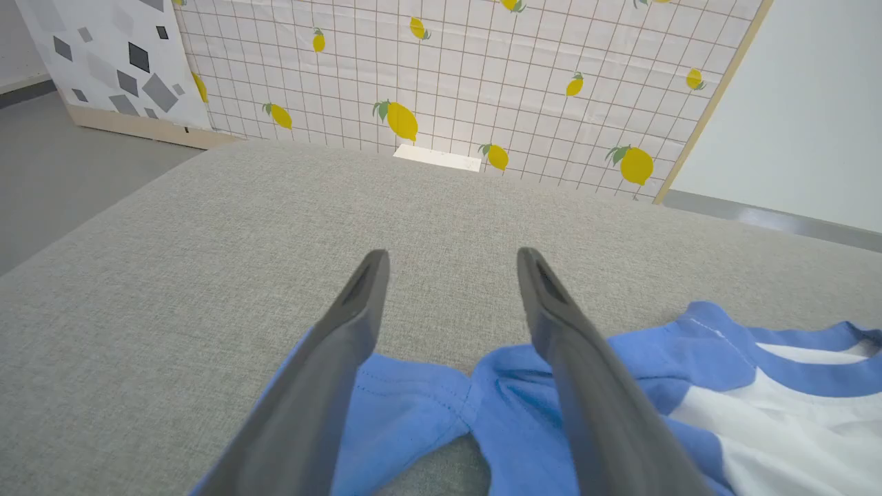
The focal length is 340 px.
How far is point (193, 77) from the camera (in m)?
0.89
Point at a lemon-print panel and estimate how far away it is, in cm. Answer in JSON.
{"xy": [448, 69], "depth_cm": 76.8}
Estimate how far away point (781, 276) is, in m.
0.28
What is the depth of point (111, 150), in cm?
100.2
